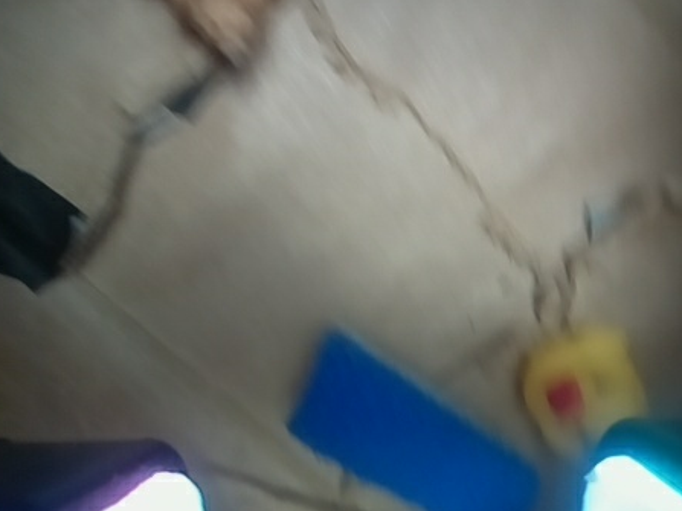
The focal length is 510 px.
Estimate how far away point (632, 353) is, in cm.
14.6
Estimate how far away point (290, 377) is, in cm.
14.3
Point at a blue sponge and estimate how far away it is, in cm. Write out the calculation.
Location: (412, 437)
Edge pixels: (388, 489), (440, 404)
Apparent size = sqrt((440 - 388)^2 + (489 - 404)^2) = 100 px
Physical size ≈ 2.6 cm
Distance from the camera = focal length * physical size / apparent size = 510 * 2.6 / 100 = 13.3 cm
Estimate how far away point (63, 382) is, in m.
0.14
